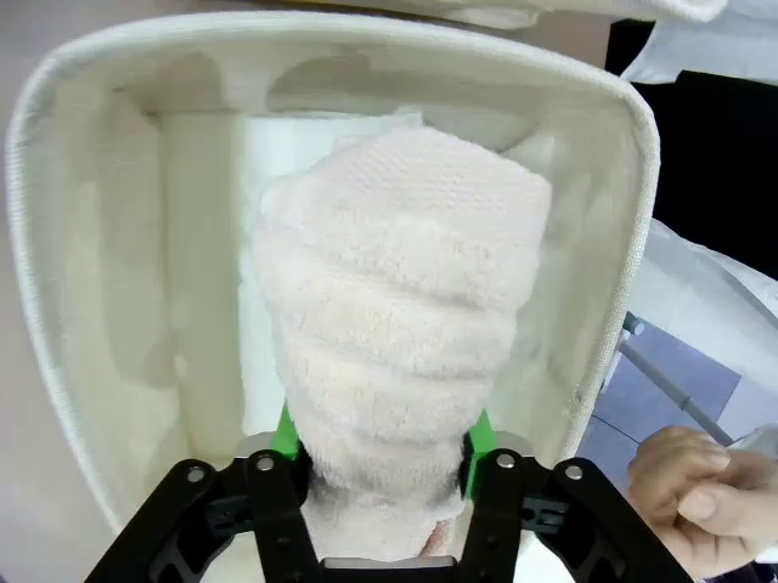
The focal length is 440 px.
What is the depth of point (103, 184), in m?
0.140
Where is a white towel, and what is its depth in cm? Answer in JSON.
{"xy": [395, 252], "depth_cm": 9.6}
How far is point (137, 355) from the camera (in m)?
0.189
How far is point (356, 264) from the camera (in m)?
0.098
